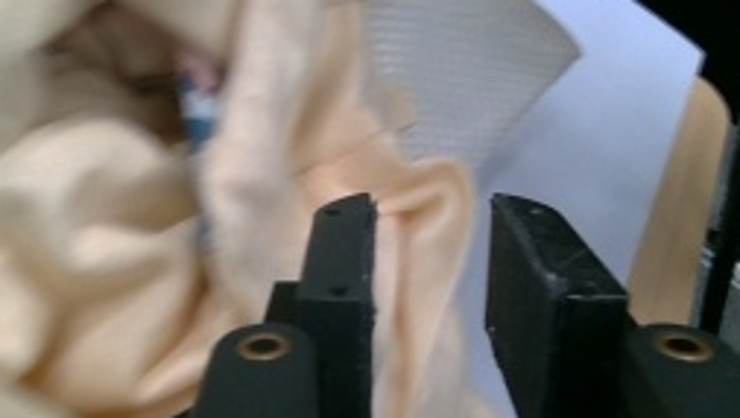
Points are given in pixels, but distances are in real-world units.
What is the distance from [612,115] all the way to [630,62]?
0.044 metres

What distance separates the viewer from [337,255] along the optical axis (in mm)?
86

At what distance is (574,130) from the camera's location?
0.977 ft

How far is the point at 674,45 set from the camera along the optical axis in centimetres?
35.9

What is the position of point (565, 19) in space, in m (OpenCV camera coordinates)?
(0.102, -0.099, 0.336)

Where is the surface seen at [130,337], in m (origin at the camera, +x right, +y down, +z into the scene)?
(-0.043, 0.023, 0.112)

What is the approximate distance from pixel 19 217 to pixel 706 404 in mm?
100

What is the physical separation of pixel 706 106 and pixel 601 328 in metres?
0.344

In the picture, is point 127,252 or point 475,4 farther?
point 475,4

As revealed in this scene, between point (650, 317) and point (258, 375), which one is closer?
point (258, 375)

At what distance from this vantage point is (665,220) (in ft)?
0.996

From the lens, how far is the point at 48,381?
0.108 m

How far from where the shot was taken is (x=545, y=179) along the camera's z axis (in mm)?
277

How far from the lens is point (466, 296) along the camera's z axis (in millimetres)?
232

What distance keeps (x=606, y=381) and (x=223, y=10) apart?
97 mm

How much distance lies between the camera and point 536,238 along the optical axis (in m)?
0.093

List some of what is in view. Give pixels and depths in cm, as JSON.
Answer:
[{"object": "garment", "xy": [42, 270], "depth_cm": 10.5}]

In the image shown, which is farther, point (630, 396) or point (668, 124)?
point (668, 124)
